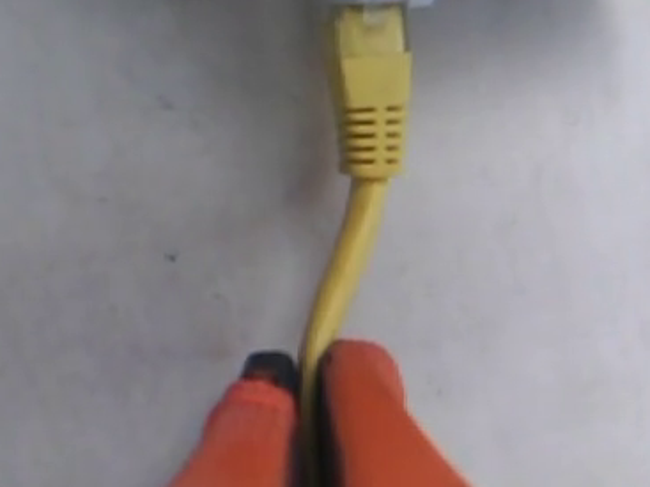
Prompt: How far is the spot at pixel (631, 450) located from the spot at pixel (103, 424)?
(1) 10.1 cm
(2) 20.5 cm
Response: 1

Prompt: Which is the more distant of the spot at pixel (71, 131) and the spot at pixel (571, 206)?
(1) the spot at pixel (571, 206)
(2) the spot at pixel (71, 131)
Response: 1

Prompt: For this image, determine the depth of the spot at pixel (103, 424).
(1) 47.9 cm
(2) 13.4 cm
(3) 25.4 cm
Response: 2

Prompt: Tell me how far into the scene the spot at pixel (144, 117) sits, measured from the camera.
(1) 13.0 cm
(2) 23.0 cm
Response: 1

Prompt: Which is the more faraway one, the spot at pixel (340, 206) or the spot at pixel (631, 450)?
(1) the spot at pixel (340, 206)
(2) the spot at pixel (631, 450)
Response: 2

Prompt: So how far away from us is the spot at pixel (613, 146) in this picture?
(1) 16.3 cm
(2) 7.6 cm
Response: 1

